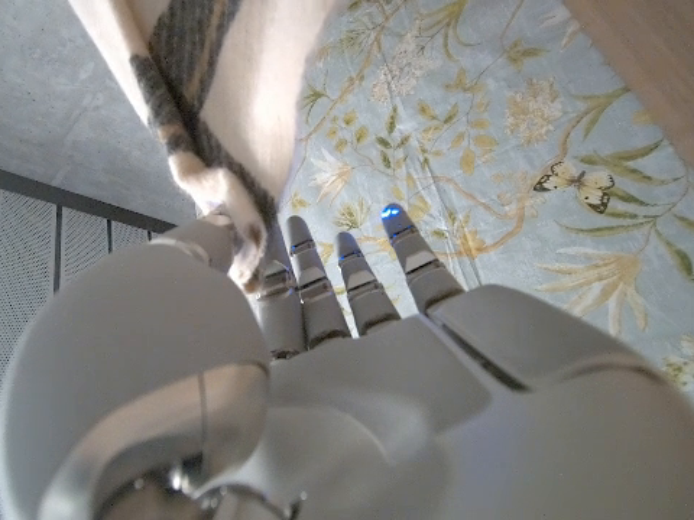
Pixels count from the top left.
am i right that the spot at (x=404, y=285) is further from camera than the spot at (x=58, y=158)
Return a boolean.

False

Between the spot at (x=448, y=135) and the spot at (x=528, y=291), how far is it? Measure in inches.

Around 10.2 inches, point to point.

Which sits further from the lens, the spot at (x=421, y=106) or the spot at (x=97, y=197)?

The spot at (x=97, y=197), I'd say.

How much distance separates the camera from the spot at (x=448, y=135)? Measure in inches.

It's 22.5 inches away.

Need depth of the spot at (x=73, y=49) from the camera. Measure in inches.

The camera is 32.5 inches from the spot at (x=73, y=49).

